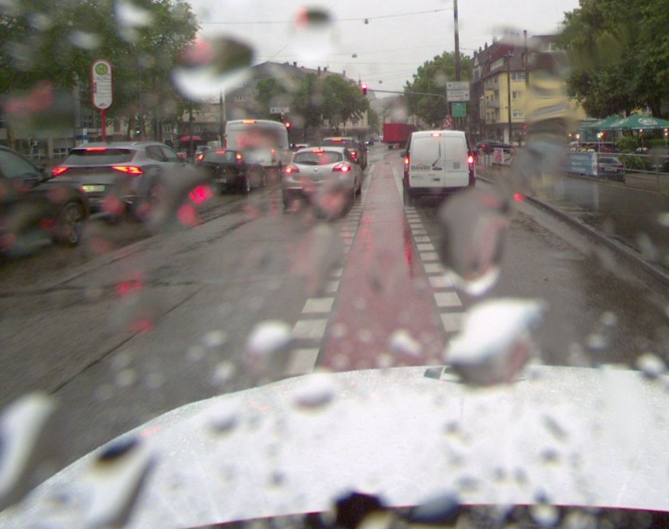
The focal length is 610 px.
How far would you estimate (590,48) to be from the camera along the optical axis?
44.9 meters

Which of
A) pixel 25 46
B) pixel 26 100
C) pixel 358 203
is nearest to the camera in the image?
pixel 358 203

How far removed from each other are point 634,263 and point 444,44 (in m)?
39.1

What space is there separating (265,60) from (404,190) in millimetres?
36345

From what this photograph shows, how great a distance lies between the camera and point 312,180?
589 inches

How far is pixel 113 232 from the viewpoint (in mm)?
13091

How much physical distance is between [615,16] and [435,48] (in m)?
22.4

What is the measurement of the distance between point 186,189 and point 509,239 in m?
9.33

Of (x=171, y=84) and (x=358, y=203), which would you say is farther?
(x=171, y=84)

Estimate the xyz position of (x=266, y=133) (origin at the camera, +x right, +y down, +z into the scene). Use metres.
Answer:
(-2.50, -5.08, 24.58)

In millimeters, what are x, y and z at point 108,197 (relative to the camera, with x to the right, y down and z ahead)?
(-4167, -1358, 12911)

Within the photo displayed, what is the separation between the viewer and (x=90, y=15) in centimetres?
5209

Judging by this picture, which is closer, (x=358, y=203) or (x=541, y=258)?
(x=541, y=258)

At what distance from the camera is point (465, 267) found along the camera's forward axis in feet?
45.2

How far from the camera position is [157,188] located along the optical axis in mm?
13342

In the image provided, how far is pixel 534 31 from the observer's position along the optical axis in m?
40.3

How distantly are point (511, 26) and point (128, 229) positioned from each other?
118 feet

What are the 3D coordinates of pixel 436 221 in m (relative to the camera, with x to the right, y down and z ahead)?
(2.36, -0.92, 13.77)

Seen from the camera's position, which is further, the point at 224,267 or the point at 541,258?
the point at 224,267

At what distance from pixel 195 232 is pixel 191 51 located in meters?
68.5

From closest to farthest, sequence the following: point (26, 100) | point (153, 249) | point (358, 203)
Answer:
point (153, 249) → point (358, 203) → point (26, 100)

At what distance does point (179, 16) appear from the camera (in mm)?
69615

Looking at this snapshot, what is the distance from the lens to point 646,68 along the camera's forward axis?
772 inches
